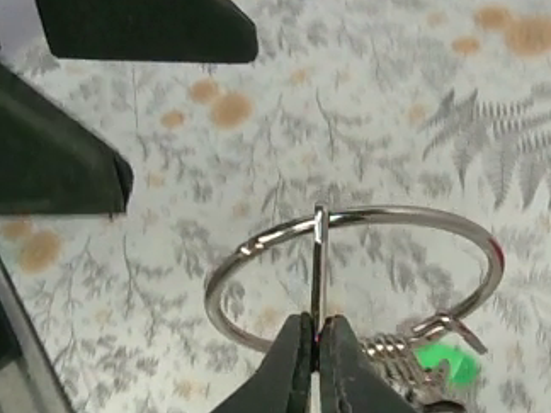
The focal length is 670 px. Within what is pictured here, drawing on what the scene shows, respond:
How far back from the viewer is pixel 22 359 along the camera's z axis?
513 millimetres

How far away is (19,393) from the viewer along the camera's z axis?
1.632ft

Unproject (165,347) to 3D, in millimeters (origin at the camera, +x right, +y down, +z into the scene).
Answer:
(-79, 102, 484)

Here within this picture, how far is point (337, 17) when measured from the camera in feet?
2.049

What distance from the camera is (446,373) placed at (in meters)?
0.409

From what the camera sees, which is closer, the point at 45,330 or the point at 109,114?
the point at 45,330

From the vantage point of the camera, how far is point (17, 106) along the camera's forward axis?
12.8 centimetres

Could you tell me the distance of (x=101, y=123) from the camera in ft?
2.070

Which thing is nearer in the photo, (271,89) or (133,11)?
(133,11)

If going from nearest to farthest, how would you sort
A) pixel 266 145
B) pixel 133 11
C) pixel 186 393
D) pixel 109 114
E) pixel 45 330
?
pixel 133 11
pixel 186 393
pixel 45 330
pixel 266 145
pixel 109 114

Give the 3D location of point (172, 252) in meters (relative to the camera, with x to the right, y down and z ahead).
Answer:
(-0.080, 0.036, 0.529)

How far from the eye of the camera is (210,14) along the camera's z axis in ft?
0.681

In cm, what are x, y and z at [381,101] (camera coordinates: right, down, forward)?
(8.9, -8.7, 55.4)

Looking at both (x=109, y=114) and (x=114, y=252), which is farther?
(x=109, y=114)

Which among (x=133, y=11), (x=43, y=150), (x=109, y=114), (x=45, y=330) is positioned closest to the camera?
(x=43, y=150)

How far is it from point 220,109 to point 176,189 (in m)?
0.087

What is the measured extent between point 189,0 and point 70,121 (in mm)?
88

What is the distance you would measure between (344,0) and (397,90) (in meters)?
0.129

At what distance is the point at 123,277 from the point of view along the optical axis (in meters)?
0.528

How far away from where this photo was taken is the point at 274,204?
1.726 feet

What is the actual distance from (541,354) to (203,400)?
226 mm

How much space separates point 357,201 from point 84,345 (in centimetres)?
23.3
